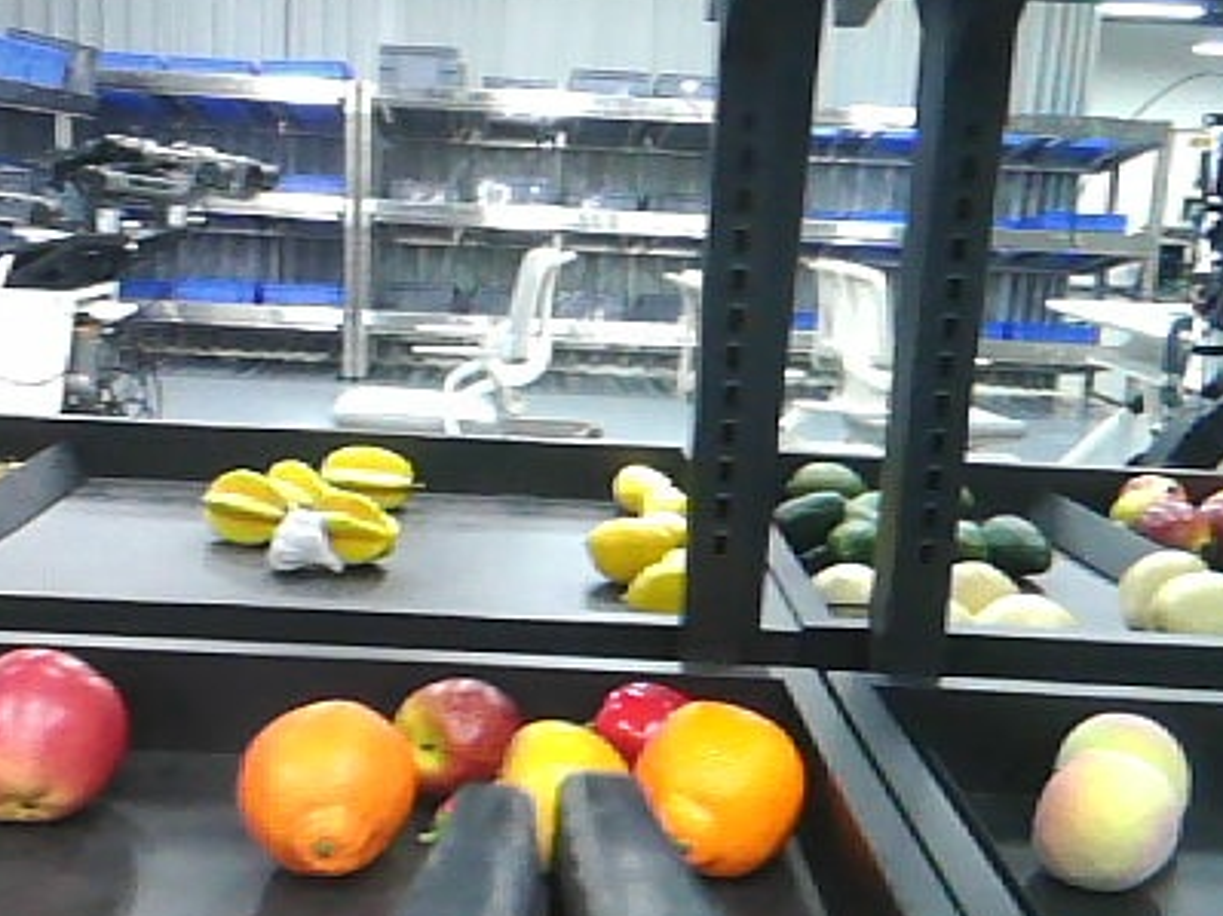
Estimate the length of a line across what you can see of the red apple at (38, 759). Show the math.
True size: about 9.2 cm
Edges: (38, 651), (38, 819)
Size in pixels = 819 - 651 = 168 px
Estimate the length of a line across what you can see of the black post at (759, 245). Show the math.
True size: about 5.3 cm
Edges: (709, 241), (795, 249)
Size in pixels = sqrt((795 - 709)^2 + (249 - 241)^2) = 86 px
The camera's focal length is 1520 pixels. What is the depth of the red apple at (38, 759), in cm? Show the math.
Depth = focal length * true size / size in pixels = 1520 * 9.2 / 168 = 83.2 cm
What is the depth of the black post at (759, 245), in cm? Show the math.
Depth = focal length * true size / size in pixels = 1520 * 5.3 / 86 = 93.7 cm
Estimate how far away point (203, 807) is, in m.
0.890
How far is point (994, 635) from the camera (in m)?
1.063
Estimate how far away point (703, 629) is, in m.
0.987
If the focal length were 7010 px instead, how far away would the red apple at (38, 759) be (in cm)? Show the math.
Depth = focal length * true size / size in pixels = 7010 * 9.2 / 168 = 383.9 cm
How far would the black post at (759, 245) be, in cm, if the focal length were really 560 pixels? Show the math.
Depth = focal length * true size / size in pixels = 560 * 5.3 / 86 = 34.5 cm
